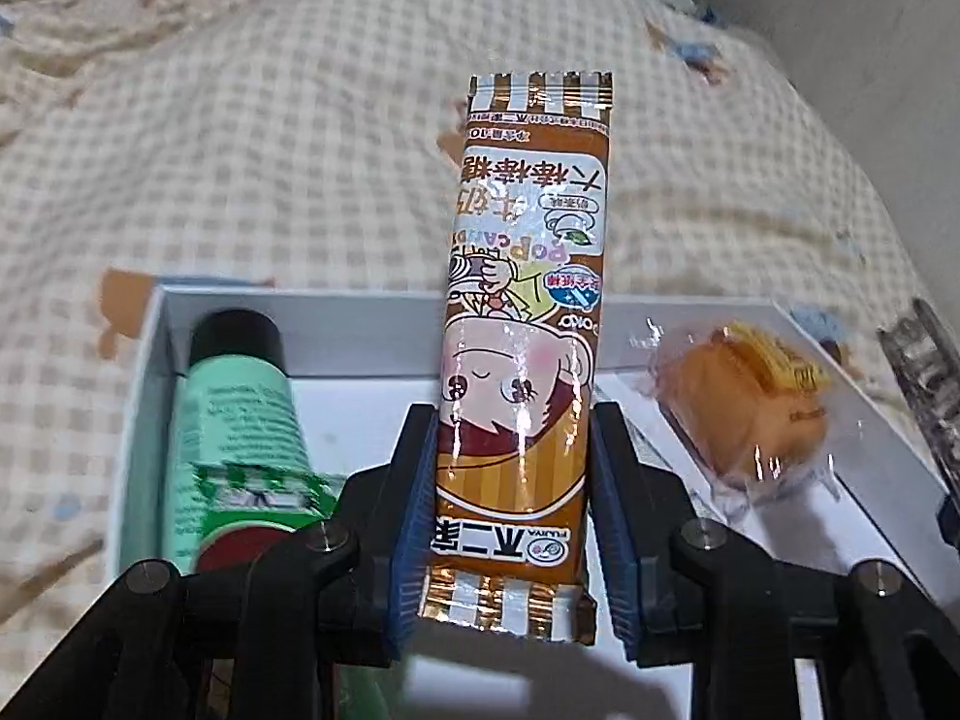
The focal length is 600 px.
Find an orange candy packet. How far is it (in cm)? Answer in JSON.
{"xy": [526, 310], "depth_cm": 12.2}
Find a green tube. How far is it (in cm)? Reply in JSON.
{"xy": [230, 427], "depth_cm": 14.1}
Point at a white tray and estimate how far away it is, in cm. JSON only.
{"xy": [370, 315], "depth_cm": 19.6}
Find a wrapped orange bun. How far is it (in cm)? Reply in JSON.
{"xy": [748, 403], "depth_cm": 20.6}
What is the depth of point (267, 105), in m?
0.26
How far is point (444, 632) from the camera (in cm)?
14.1
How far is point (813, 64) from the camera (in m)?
0.94
